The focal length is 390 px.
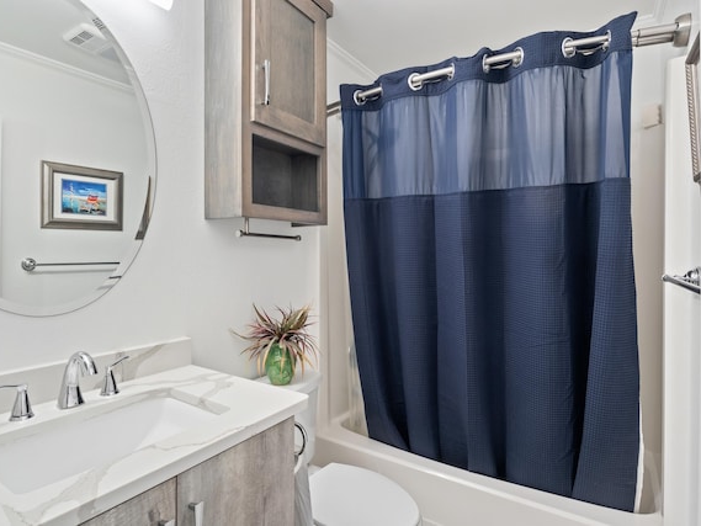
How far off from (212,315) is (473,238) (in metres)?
1.05

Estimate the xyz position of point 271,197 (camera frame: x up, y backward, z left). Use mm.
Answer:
(273, -1641, 332)

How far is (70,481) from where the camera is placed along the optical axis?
2.00ft

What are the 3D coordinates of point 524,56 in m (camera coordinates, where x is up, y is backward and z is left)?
(0.78, -1.50, -0.65)

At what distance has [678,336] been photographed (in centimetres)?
119

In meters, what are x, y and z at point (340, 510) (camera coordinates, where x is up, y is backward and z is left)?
(-0.81, -1.29, 0.03)

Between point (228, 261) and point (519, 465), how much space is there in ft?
4.49

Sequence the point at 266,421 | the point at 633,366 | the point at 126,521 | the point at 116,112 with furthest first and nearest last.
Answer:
the point at 633,366 > the point at 116,112 > the point at 266,421 > the point at 126,521

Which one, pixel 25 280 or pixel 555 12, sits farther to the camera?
pixel 555 12

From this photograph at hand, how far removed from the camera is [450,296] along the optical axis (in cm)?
164

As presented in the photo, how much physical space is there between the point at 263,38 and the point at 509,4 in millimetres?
1110

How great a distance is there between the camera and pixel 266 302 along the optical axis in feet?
5.40

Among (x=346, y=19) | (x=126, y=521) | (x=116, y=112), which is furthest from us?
(x=346, y=19)

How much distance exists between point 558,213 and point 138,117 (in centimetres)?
146

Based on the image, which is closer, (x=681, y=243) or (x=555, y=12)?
(x=681, y=243)

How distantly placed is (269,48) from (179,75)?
32 centimetres

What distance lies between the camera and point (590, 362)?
4.61 ft

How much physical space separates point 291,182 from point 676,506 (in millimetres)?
1685

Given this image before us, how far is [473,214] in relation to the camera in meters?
1.61

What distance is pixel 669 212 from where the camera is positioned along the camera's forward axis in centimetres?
132

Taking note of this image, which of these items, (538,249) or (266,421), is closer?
(266,421)

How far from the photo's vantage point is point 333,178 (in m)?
2.01

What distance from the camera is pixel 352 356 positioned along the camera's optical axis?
2.01 metres
